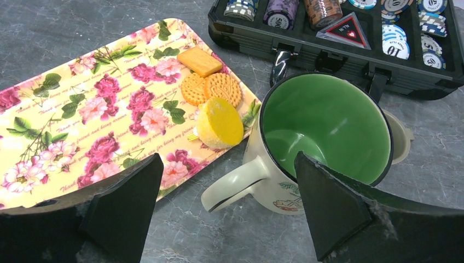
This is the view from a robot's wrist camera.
Quick one, camera's view: which side of the green-lined mug is farther from the gripper, left or right?
a: right b: left
-> a
A list of the two items meant to run from right to left was accidentally written left to right. Which item heads that mistaken list, the green-lined mug or the yellow biscuit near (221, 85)?
a: the green-lined mug b: the yellow biscuit
-> b
